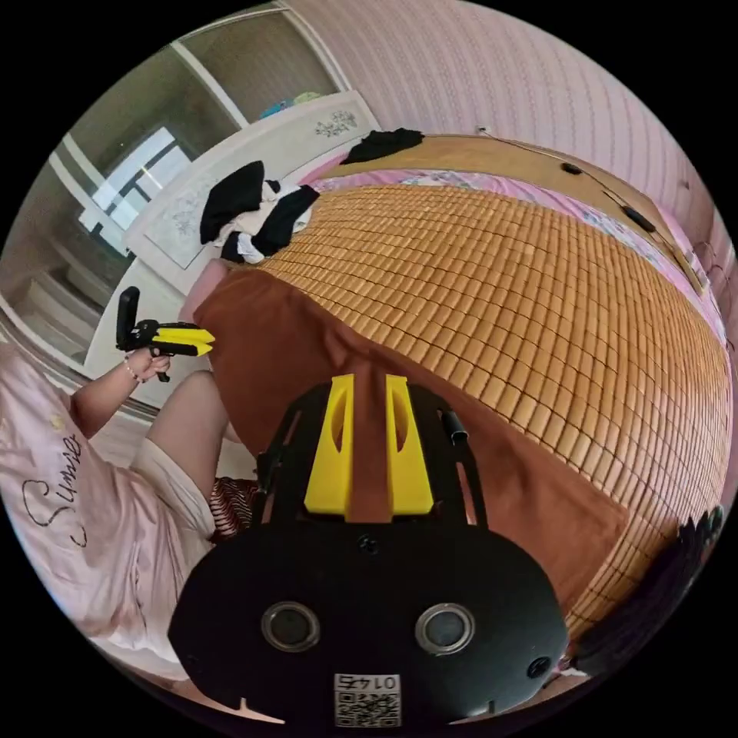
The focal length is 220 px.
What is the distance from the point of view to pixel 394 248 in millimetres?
413

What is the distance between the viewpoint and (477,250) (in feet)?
1.12

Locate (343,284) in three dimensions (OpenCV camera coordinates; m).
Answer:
(-0.055, -0.185, 0.412)

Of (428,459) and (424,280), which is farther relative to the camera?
(424,280)

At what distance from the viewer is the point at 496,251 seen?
0.33m

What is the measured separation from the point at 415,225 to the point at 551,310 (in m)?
0.35

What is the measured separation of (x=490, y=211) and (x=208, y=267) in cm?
99.2

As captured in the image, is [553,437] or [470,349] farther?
[470,349]

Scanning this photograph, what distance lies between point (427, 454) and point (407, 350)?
24.4cm

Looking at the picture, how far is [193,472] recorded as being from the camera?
33.4 centimetres

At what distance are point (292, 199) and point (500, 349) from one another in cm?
70.5

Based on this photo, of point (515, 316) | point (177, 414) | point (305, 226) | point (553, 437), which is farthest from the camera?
point (305, 226)

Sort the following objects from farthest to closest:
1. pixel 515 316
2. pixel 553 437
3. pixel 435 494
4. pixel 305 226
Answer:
pixel 305 226 → pixel 515 316 → pixel 553 437 → pixel 435 494

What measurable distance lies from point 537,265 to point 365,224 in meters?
0.42

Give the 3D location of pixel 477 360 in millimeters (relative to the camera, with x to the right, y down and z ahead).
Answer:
(143, -22, 266)

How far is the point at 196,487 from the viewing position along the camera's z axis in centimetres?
32.0

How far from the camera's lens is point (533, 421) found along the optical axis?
212mm

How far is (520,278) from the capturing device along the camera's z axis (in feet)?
0.95

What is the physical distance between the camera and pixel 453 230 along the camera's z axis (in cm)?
38.1

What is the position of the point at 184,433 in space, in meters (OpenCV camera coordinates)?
(-0.409, 0.126, 0.362)

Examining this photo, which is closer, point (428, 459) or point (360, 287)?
point (428, 459)

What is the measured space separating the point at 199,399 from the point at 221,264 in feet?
1.88

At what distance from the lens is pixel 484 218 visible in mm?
370
